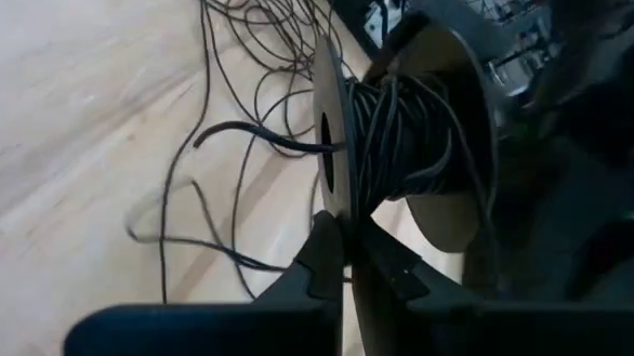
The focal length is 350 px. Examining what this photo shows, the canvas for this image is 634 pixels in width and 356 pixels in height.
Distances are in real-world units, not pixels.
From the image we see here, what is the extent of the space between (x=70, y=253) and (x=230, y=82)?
181 millimetres

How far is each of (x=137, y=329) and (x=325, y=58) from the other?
0.319 feet

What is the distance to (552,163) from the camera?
0.386ft

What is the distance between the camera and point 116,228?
0.208 m

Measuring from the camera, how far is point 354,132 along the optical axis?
103 mm

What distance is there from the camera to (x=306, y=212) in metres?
0.323

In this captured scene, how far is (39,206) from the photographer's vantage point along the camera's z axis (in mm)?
185

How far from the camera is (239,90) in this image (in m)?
0.309

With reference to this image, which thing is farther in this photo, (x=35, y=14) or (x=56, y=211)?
(x=35, y=14)

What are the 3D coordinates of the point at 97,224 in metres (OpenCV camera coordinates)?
(-0.129, 0.027, 0.202)

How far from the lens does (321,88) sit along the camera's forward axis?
0.389 feet

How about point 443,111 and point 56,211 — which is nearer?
point 443,111

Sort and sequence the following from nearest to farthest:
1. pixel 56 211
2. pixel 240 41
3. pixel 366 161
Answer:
pixel 366 161, pixel 56 211, pixel 240 41

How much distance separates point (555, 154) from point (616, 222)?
2.9cm

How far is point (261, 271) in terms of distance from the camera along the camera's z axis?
27.1cm

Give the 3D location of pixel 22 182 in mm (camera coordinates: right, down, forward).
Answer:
(-159, 2, 183)

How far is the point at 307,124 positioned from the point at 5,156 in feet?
0.792

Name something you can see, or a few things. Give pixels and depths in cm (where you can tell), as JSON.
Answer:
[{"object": "black spool", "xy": [397, 132], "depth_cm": 10.8}, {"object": "loose strand", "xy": [236, 142]}]
